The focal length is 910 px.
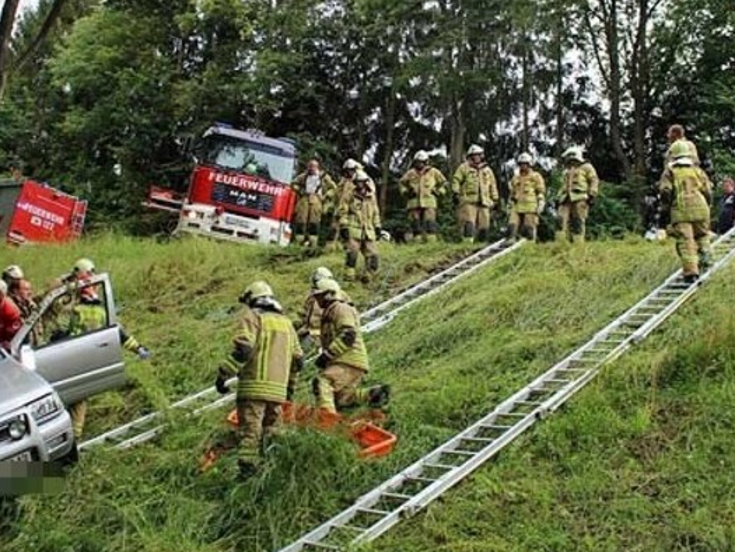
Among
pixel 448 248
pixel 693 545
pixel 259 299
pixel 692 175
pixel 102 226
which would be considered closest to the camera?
pixel 693 545

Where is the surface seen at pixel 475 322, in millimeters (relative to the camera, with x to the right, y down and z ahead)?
(1202, 525, 10232)

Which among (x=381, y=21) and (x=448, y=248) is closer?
(x=448, y=248)

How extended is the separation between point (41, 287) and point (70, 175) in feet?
55.6

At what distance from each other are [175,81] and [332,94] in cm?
620

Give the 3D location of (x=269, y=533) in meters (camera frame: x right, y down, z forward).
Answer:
(-0.64, 1.69, 5.92)

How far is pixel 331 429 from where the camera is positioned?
6.97 m

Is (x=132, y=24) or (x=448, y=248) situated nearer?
(x=448, y=248)

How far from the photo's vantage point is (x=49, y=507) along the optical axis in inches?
248

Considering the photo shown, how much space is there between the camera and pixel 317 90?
3302 cm

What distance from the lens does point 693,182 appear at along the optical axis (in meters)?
10.3

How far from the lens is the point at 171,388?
32.6 feet

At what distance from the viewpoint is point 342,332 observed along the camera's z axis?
26.3ft

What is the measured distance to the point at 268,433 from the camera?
22.2 feet

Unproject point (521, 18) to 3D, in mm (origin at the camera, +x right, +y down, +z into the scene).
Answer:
(4553, -7620, 27264)

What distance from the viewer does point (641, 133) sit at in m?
29.2

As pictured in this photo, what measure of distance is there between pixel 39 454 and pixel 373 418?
2884mm

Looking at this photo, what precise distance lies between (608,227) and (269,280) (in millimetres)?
13908

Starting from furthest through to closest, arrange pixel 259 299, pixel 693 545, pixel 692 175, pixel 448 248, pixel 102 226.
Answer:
pixel 102 226, pixel 448 248, pixel 692 175, pixel 259 299, pixel 693 545

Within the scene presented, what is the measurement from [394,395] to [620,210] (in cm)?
1972

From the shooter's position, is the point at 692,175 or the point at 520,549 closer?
the point at 520,549

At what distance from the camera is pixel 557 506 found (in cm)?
597

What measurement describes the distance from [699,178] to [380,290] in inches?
181
